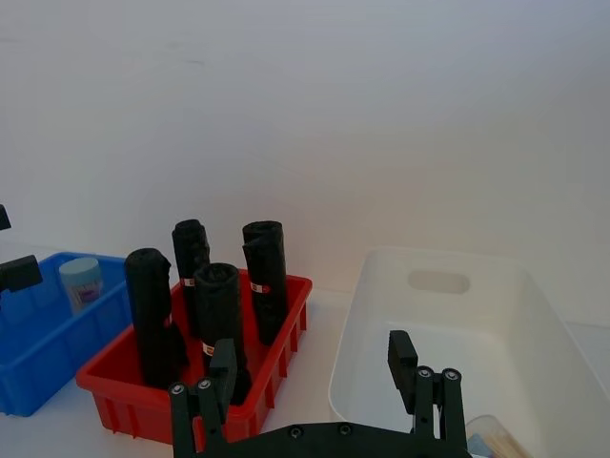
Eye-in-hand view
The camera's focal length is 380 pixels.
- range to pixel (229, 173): 59.6 centimeters
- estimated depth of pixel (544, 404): 34.8 centimeters
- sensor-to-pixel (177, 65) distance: 55.5 centimeters
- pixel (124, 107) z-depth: 60.4 centimeters
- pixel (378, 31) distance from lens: 46.3 centimeters
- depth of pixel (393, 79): 47.8 centimeters
